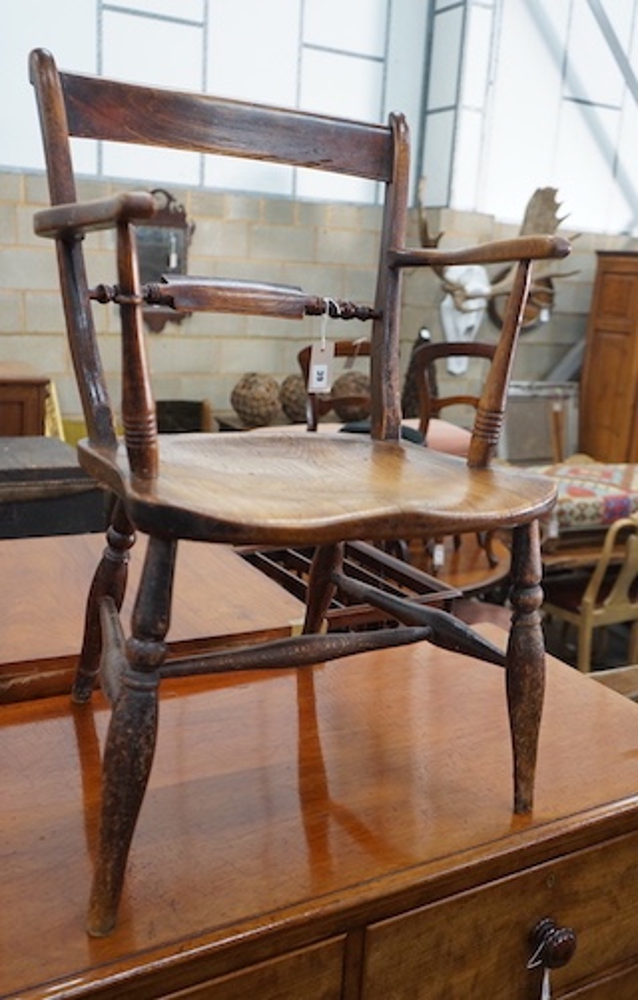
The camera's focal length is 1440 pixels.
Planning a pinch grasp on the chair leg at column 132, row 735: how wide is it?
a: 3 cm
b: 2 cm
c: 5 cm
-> c
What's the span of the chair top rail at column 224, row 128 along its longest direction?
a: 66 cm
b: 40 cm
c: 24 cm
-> b
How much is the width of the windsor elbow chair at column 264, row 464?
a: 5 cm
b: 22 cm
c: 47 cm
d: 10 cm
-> c
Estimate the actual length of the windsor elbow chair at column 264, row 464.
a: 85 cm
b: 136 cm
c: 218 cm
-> a
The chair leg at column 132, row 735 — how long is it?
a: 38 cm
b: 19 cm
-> a
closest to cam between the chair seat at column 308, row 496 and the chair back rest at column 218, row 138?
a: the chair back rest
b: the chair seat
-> b
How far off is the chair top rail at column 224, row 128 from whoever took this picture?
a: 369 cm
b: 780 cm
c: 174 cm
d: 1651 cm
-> c
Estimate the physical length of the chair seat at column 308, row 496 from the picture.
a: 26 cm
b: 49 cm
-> b
